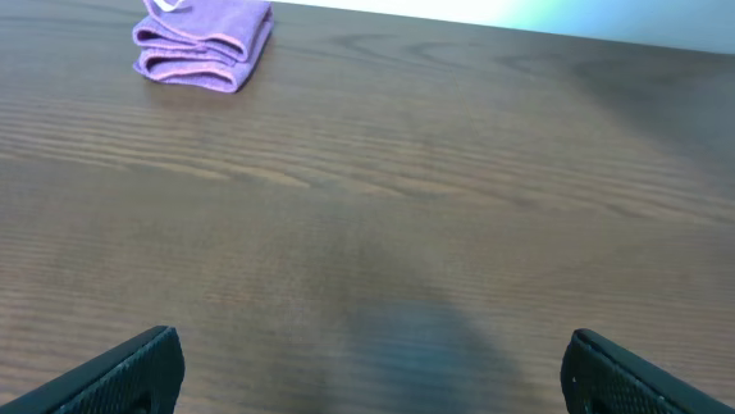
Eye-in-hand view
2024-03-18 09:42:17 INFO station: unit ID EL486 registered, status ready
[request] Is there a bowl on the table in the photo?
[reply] No, there isn't.
[request] Depth reading at the surface at (154, 368)? Report lengths in m.
[reply] 0.085
[request] What's the 3D distance the surface at (346, 139) to the purple cloth seen at (208, 39)? Report lengths in m.
[reply] 0.159
[request] Looking at this photo, what's the depth of the surface at (346, 139)? Report lengths in m.
[reply] 0.364
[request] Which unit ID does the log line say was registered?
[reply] EL486
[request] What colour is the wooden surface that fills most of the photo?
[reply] Brown
[request] The purple cloth seen at (208, 39) — depth? Report lengths in m.
[reply] 0.377
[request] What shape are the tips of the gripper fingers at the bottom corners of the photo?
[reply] The tips are rounded.
